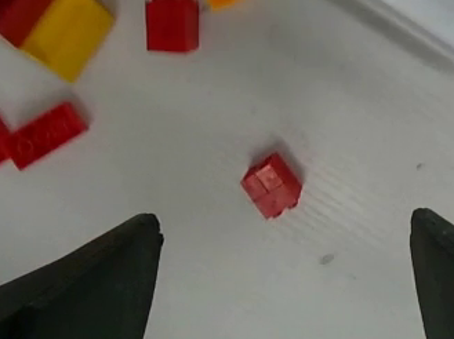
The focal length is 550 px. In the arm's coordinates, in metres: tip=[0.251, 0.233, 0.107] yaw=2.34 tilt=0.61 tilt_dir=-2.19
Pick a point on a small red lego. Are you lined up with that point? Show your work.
Small red lego: pixel (271, 183)
Going straight down, the gripper lands at: (316, 146)
Error right in the image ≈ -0.017 m
Error up in the image ≈ -0.013 m
Image right, in the arm's axes = (cos(yaw), sin(yaw)) = (cos(2.34), sin(2.34)) = (-0.696, 0.718)
Image up, in the arm's axes = (-sin(yaw), cos(yaw)) = (-0.718, -0.696)
Move = error right × image right + error up × image up = -0.017 × (-0.696, 0.718) + (-0.013) × (-0.718, -0.696) = (0.021, -0.003) m
Target = tip + move = (0.251, 0.233) + (0.021, -0.003) = (0.272, 0.230) m
Distance to move = √(0.021² + (-0.003)²) = 0.021 m
Lined up (within 0.02 m)? 0.021 ≥ 0.02, so no
